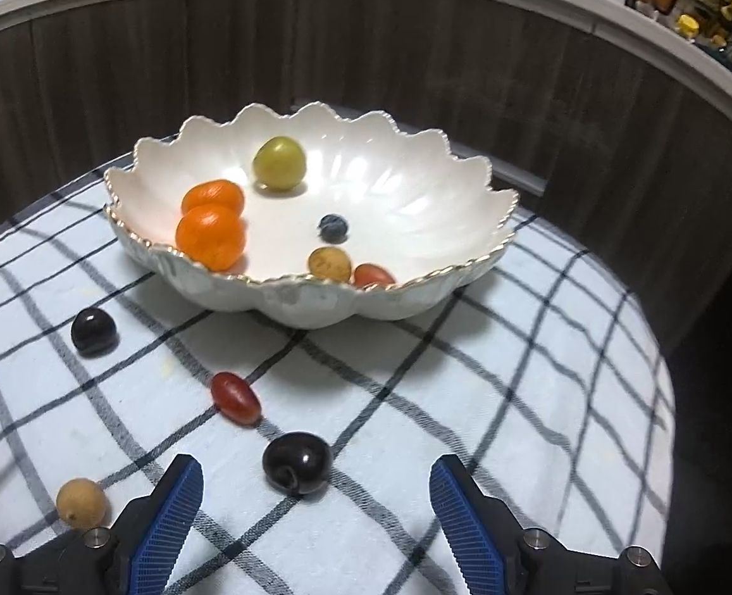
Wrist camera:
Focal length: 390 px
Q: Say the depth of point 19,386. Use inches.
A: Around 6.0 in.
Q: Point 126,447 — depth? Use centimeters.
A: Around 14.7 cm.
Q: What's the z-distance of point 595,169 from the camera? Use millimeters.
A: Around 595 mm.
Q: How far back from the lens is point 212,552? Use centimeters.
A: Around 12.1 cm.
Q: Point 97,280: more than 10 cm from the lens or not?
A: Yes.
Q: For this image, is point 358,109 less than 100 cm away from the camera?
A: Yes.
